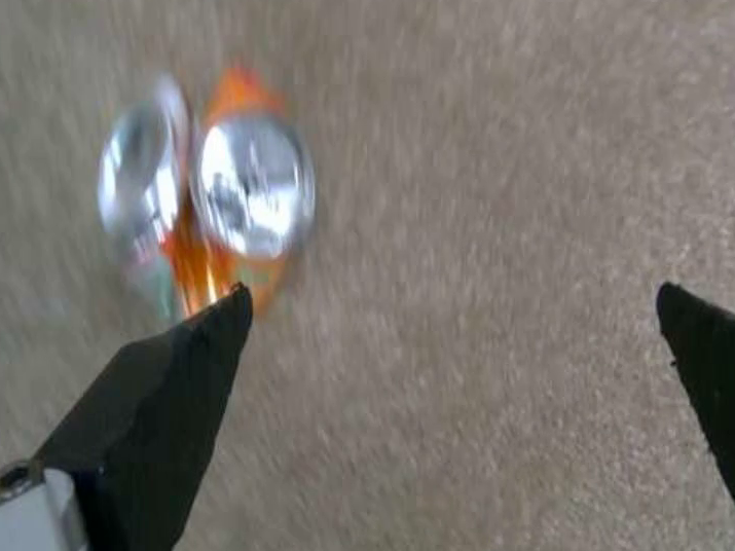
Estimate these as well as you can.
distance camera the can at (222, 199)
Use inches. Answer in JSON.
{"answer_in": 9.2}
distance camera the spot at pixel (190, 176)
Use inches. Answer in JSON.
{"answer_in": 9.3}
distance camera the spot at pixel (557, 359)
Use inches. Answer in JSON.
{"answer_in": 9.9}
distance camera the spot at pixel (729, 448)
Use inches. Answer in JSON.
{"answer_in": 3.6}
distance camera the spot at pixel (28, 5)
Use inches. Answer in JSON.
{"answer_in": 12.0}
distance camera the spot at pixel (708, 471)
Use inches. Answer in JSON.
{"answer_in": 9.2}
